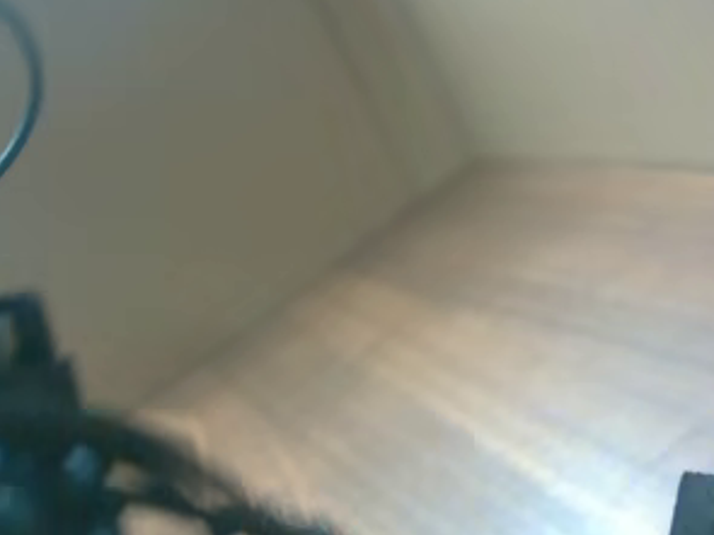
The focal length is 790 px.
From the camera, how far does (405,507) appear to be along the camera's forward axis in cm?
62.1

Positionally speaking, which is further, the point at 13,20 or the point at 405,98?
the point at 405,98

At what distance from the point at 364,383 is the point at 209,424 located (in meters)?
0.205

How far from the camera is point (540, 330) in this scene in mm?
729

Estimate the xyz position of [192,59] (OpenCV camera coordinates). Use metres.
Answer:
(-0.211, -0.266, 0.978)

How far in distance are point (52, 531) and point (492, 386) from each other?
0.609 metres

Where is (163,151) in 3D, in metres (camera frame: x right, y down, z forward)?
(-0.247, -0.148, 0.980)

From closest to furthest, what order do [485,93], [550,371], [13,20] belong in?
[550,371], [13,20], [485,93]

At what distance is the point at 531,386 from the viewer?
26.32 inches

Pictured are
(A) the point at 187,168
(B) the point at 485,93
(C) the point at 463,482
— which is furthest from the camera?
(B) the point at 485,93

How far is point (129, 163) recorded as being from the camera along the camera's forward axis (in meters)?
0.966

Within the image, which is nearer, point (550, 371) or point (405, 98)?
point (550, 371)

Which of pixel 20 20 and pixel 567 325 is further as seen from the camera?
pixel 20 20

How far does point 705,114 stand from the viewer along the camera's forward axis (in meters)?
0.777

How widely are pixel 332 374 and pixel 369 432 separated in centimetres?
13.2

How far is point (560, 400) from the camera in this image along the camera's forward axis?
0.638m

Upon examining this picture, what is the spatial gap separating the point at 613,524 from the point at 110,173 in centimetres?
70.4

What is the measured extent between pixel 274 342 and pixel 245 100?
12.44 inches

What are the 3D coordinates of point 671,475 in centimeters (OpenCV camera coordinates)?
(20.2, 13.3, 52.5)

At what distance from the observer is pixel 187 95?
98.1cm

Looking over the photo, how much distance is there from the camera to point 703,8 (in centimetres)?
70.2

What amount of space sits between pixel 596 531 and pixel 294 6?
75.5cm

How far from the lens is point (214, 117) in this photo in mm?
999
